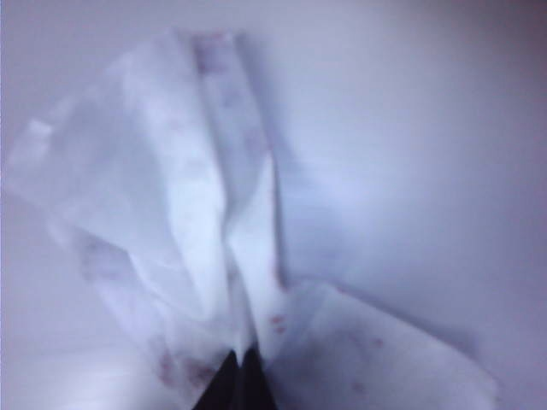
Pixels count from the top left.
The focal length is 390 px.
Prompt: What distance is the surface at column 44, row 258 from the camera at? Give it in mm. Tell me briefly.
Response: Maybe 139 mm.

Prompt: Less than 60 mm from the camera: is that where the surface at column 219, row 166 is?
Response: Nope

Prompt: Find the difference in distance from the camera, the surface at column 48, row 256 versus the surface at column 348, row 234. Give it in mm. Tell me briefly.
Response: 24 mm, approximately.

Prompt: How far is it from the surface at column 311, row 292 over to the surface at column 44, row 258? Give it in mm. Tell me briefly.
Response: 96 mm

Prompt: From where this photo was taken, how far away is the surface at column 119, row 185? Give it in mm. Tell me briefly.
Response: Depth: 137 mm.

Prompt: Estimate the real-world distance between the surface at column 348, row 234 and the surface at column 119, row 185. Give it in mm. Tell me briefly.
Response: Close to 81 mm.

Prompt: What's the z-distance of the surface at column 221, row 242 from the camera? Give it in mm. Tell me briefly.
Response: It's about 124 mm away.

Prompt: Q: distance between the surface at column 219, row 166 and the surface at column 221, row 242? Give it in mm. Tell me briefly.
Response: Around 25 mm, point to point.

